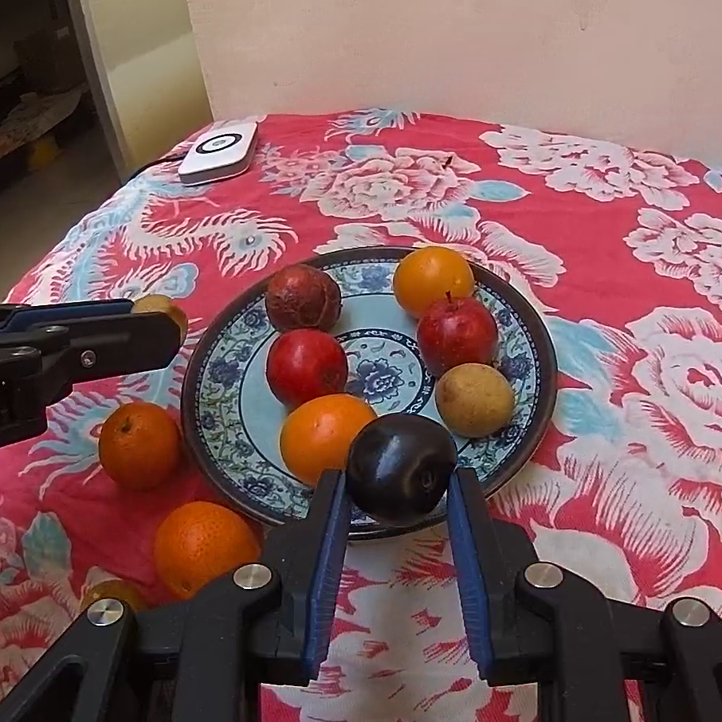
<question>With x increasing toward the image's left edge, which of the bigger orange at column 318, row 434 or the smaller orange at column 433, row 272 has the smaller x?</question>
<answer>The smaller orange</answer>
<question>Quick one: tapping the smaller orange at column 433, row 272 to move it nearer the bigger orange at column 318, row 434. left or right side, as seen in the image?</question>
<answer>Right</answer>
